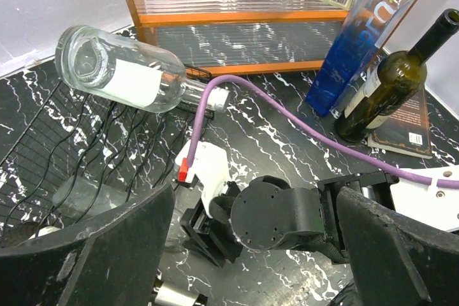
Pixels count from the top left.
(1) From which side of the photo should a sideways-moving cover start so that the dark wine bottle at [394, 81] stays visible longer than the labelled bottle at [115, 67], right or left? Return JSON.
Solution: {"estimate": "left"}
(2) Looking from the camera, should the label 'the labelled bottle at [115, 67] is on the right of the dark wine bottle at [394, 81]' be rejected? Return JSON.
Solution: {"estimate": "yes"}
